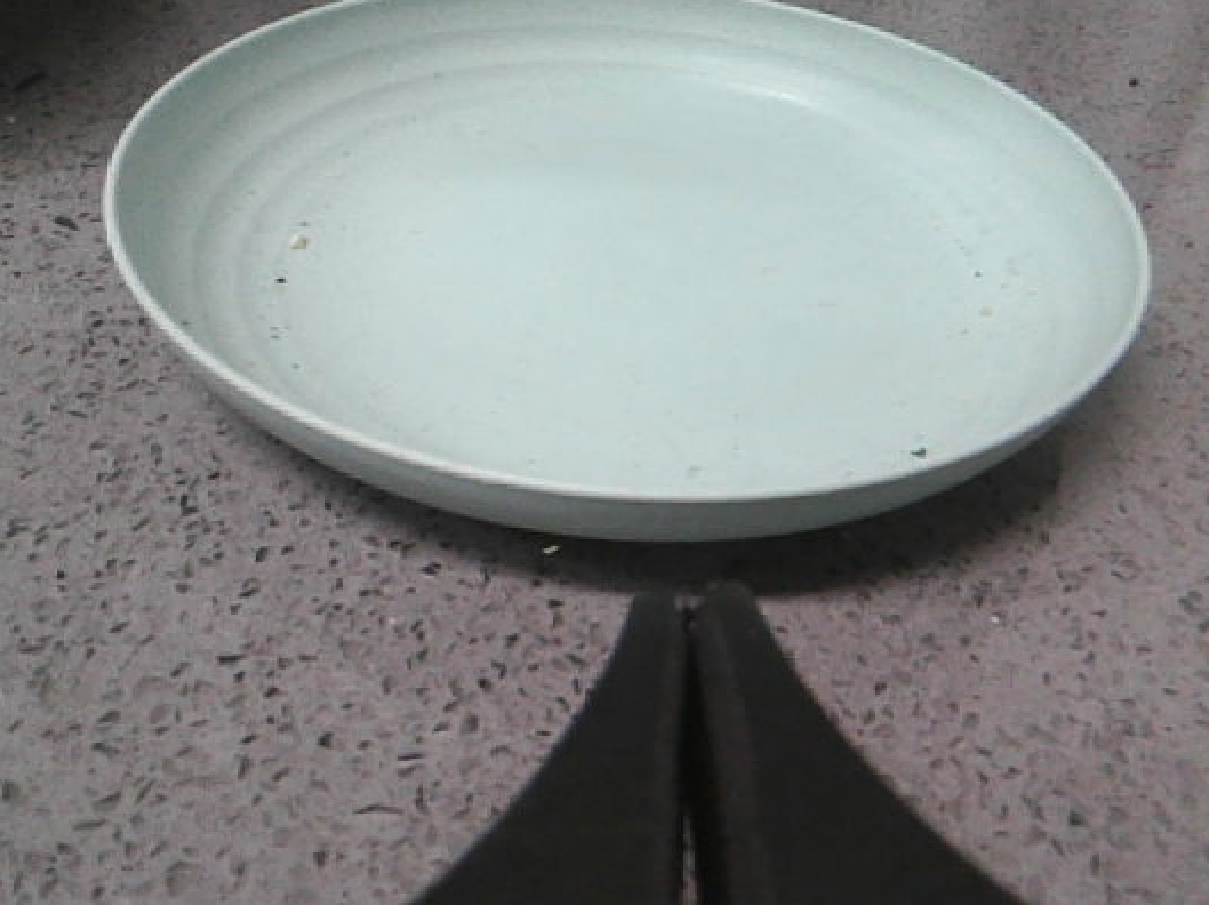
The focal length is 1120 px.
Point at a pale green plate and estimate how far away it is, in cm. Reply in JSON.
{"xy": [622, 247], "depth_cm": 24.9}
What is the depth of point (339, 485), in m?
0.187
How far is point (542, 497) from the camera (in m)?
0.156
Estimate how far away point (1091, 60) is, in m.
0.379
